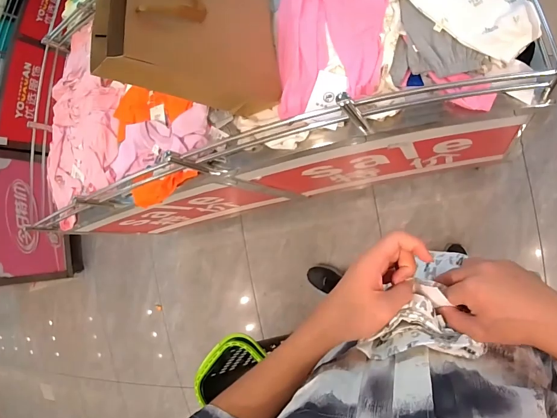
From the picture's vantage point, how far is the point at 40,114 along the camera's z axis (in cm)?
112.3

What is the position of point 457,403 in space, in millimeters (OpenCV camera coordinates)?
(136, 155, 239)

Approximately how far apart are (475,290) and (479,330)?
1.55 inches

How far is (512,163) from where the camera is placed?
1.123m

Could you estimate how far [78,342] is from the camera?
2.292 meters

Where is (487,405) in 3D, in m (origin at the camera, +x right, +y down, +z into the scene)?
(0.159, 0.155, 0.226)

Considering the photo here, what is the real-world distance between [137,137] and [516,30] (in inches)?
35.54

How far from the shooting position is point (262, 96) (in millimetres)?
782

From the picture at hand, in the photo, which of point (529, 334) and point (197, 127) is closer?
point (529, 334)

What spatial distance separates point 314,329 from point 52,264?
2130 millimetres

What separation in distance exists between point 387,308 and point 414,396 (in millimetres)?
89

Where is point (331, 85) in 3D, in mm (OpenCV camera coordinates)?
(94, -243, 695)

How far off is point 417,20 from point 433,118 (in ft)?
0.654

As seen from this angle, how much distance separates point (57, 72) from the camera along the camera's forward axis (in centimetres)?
120.6

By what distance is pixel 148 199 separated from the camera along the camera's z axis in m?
0.937

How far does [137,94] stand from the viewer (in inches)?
37.28

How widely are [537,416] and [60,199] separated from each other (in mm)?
1338

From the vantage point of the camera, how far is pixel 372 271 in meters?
0.330

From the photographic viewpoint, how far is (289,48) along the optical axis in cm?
73.9
